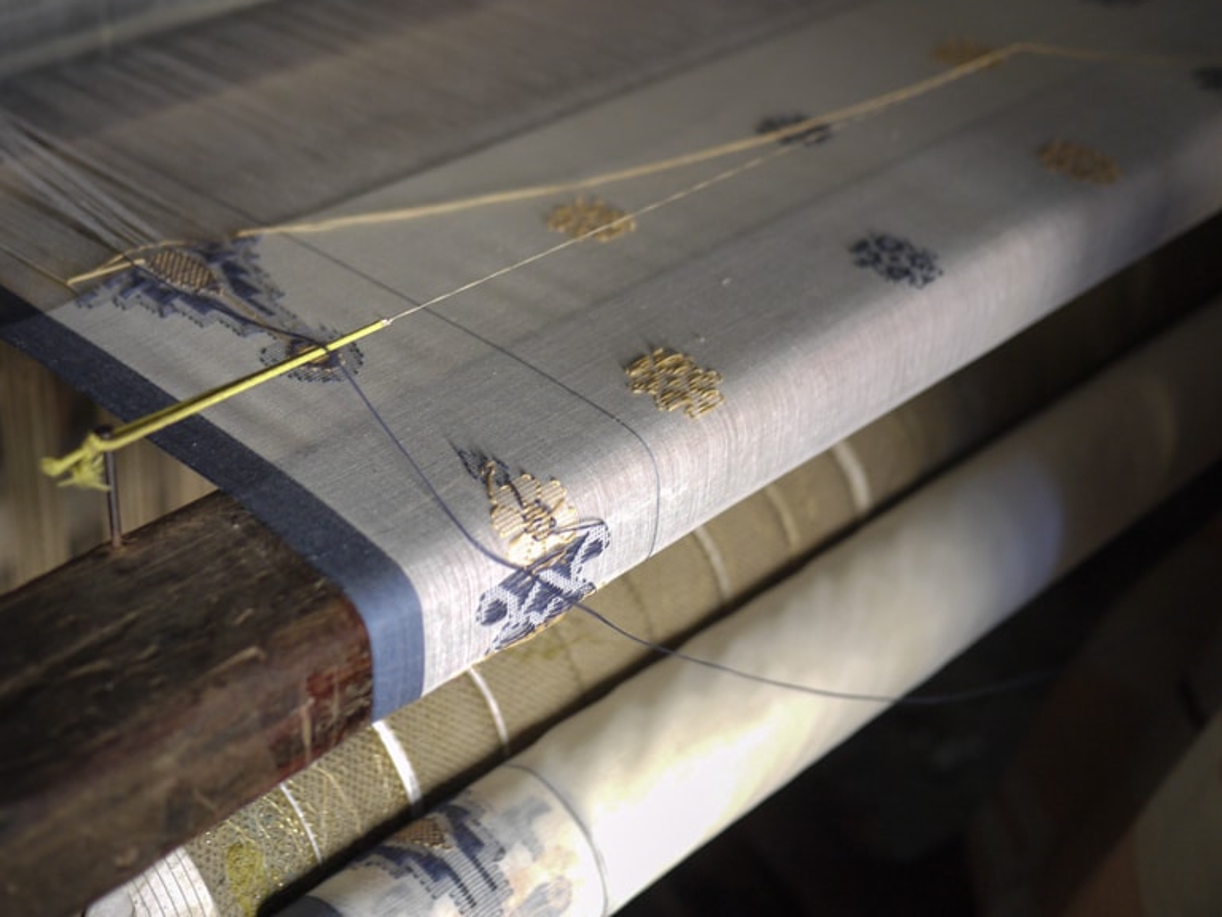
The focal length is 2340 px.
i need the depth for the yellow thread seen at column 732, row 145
Relative to the camera, the yellow thread seen at column 732, row 145 sits at a depth of 28.9 in.
